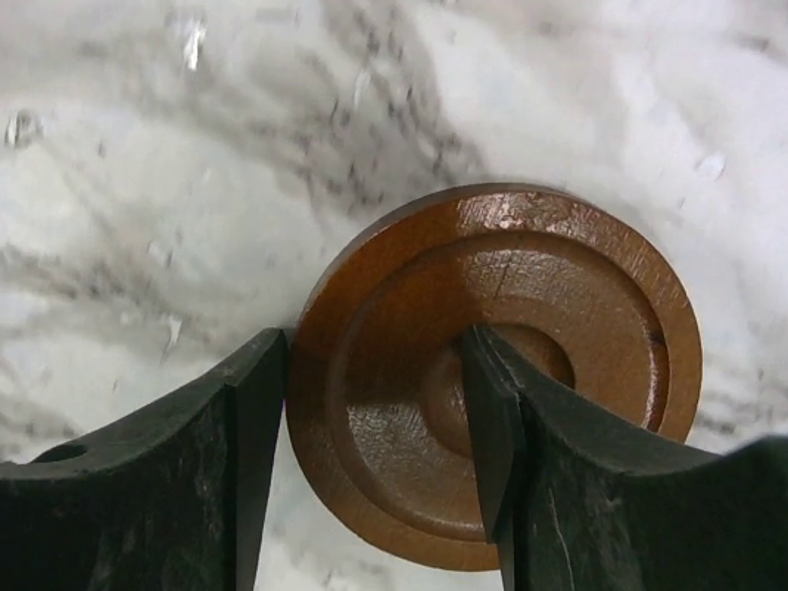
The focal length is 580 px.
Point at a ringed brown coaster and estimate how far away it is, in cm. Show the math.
Location: (526, 261)
Opposite edges: (309, 480), (653, 247)
Size in the image = sqrt((653 - 309)^2 + (480 - 247)^2) = 415 px
Actual size: about 10.8 cm
Distance from the camera = focal length * actual size / size in the image = 580 * 10.8 / 415 = 15.1 cm
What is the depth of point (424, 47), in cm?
13.6
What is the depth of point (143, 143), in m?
0.137
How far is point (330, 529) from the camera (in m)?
0.171
